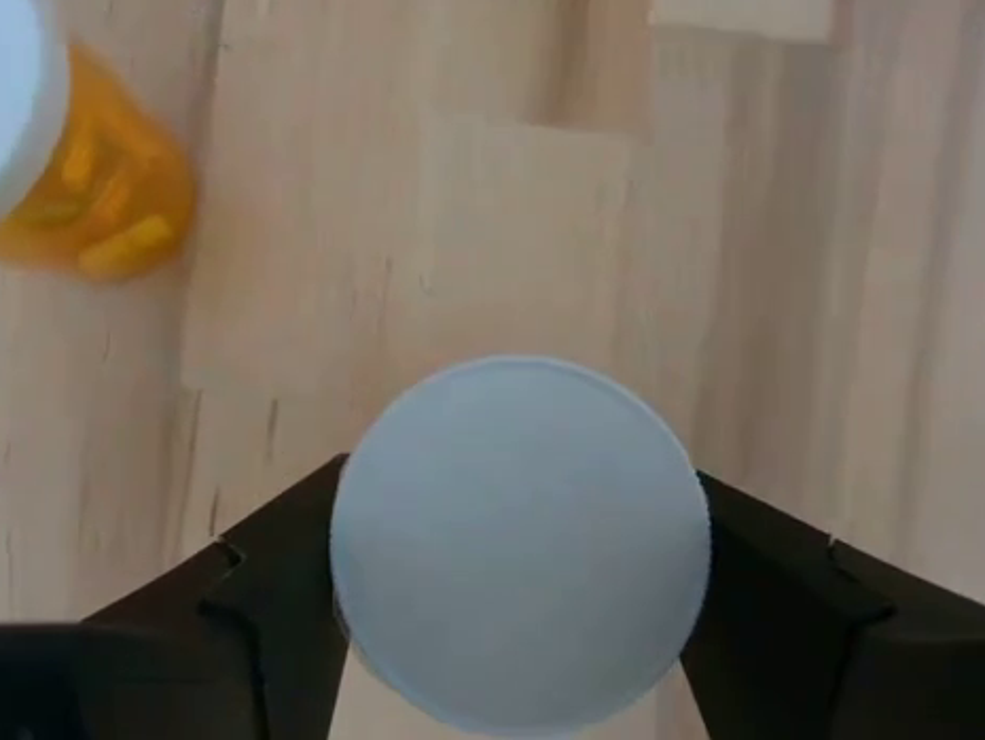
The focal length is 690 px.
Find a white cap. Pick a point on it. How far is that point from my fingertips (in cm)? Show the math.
Where the fingertips would meet: pixel (516, 480), depth: about 10.9 cm
White cap: pixel (520, 541), depth: about 8.0 cm
Ahead = object depth - fingertip depth = 8.0 - 10.9 = -2.9 cm
Right of the fingertips: about -0.2 cm
Down from the fingertips: about 0.2 cm
Distance = sqrt(ahead^2 + right^2 + down^2) = sqrt((-2.9)^2 + (-0.2)^2 + 0.2^2) = 2.9 cm
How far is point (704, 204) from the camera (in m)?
0.15
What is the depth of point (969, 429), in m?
0.15
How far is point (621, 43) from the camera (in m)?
0.15
